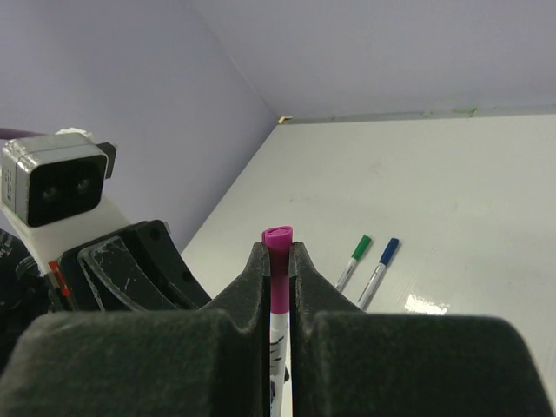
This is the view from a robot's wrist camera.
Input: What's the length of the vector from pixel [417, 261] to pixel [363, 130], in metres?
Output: 0.327
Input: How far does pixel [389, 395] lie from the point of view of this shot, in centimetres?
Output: 3.0
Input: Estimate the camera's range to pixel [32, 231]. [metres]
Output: 0.175
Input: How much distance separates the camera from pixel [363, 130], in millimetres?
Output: 679
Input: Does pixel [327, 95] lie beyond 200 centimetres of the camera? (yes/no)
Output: No.
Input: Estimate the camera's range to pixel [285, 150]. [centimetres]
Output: 80.4
